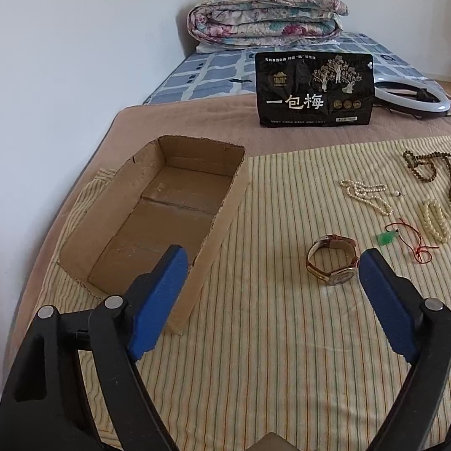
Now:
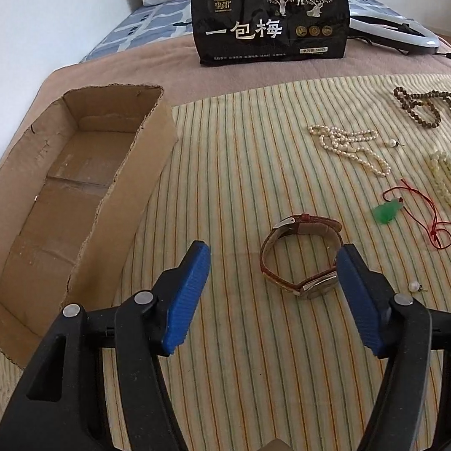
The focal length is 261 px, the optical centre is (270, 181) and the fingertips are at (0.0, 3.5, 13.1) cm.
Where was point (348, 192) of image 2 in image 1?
[362, 224]
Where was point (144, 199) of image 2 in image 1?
[229, 221]
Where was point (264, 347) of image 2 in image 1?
[304, 312]
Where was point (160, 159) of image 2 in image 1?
[240, 195]
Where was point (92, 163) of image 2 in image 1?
[183, 192]
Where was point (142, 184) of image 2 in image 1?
[231, 212]
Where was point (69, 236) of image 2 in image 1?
[167, 241]
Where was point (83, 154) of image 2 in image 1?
[173, 184]
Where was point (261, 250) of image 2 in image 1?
[306, 255]
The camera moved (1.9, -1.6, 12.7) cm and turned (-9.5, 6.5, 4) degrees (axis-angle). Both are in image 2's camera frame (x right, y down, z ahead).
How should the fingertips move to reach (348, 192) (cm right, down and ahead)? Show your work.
In image 1: (362, 224)
Lens distortion: too large to triangulate
Depth ≈ 21.7 cm
Right of the camera ≈ 6.7 cm
Down from the camera ≈ 0.9 cm
Offset = (right, down, depth) - fingertips = (6.7, 0.9, 21.7) - (0.0, 3.5, 13.1) = (6.7, -2.6, 8.6) cm
If I closed now, would that point be between the fingertips? no
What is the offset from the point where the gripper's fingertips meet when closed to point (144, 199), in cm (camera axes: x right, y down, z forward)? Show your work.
In image 1: (229, 221)
Lens distortion: too large to triangulate
Depth ≈ 20.2 cm
Right of the camera ≈ -10.7 cm
Down from the camera ≈ 1.6 cm
Offset = (right, down, depth) - fingertips = (-10.7, 1.6, 20.2) - (0.0, 3.5, 13.1) = (-10.7, -1.9, 7.1) cm
If I closed now, would that point be between the fingertips? no
